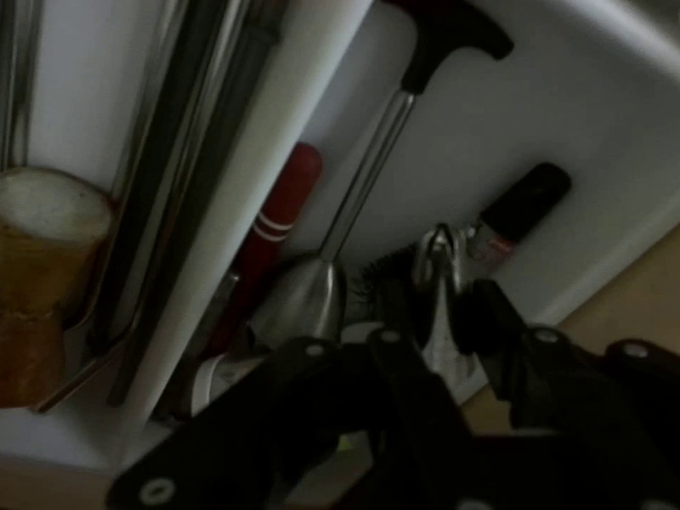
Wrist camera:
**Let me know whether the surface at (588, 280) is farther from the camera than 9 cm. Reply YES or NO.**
YES.

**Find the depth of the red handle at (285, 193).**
18.5 cm.

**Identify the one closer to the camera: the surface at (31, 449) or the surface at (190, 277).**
The surface at (190, 277).

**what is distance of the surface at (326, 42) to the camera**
13.4 cm.

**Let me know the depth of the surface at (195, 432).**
9.3 cm.

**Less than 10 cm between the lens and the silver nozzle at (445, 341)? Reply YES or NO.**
NO.

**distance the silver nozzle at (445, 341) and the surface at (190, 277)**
10.1 cm.

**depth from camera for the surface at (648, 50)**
14.7 cm.

